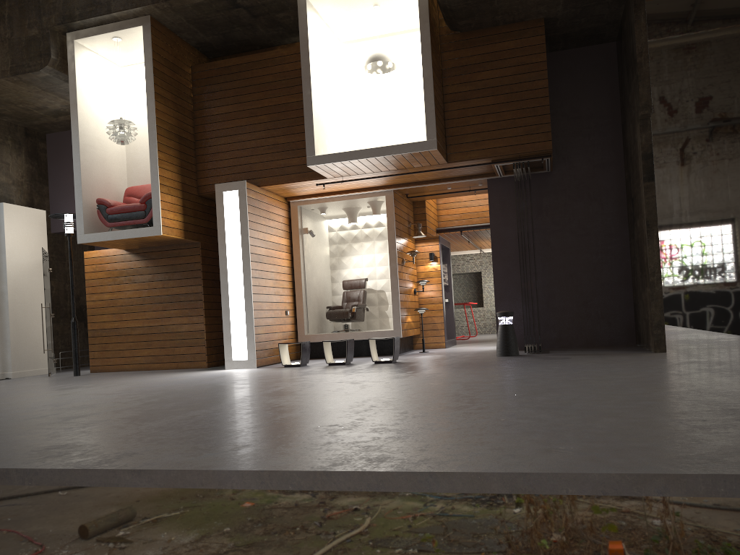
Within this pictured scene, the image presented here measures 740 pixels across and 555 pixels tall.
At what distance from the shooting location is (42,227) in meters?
12.5

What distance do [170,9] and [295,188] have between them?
11.1 feet

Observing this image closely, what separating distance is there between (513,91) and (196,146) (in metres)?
5.48

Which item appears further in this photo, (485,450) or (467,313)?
(467,313)

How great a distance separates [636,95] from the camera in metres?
8.84

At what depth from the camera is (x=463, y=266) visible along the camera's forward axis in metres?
20.8

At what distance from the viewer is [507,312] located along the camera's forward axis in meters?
9.76

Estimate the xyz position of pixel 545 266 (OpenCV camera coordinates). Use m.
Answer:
(3.03, -0.74, 11.01)

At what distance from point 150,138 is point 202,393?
523cm

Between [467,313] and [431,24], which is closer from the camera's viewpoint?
[431,24]

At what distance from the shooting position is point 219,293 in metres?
11.8

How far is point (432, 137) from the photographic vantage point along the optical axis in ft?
30.1

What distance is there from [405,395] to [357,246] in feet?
27.0

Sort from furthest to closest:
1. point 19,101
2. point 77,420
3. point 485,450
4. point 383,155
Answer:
point 19,101 > point 383,155 > point 77,420 > point 485,450

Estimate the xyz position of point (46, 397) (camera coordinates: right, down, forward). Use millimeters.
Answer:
(-3801, 1030, 7524)

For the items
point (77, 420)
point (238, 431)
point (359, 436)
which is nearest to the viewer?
point (359, 436)

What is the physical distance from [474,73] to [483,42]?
1.60ft

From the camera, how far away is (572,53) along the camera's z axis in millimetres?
10886

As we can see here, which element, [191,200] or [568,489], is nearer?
[568,489]

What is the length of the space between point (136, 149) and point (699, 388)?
10180 mm

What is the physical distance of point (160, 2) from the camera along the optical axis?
388 inches

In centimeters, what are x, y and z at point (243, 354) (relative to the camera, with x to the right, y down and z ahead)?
(-207, 74, 1051)

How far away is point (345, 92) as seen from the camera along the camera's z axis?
37.3 ft
